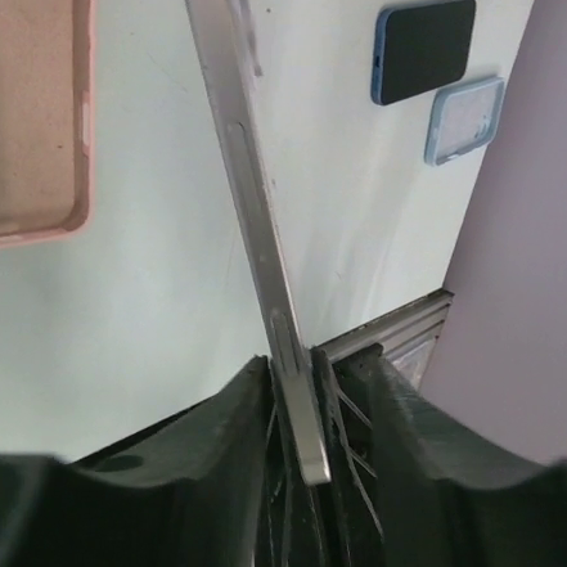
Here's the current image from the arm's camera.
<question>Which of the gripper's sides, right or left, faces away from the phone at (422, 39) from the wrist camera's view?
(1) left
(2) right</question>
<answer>1</answer>
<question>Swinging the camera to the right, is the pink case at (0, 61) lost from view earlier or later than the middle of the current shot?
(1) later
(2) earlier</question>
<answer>2</answer>
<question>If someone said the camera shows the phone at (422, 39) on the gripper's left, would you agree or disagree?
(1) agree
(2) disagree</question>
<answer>2</answer>
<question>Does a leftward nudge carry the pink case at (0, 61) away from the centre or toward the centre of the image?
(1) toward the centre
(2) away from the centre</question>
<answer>2</answer>
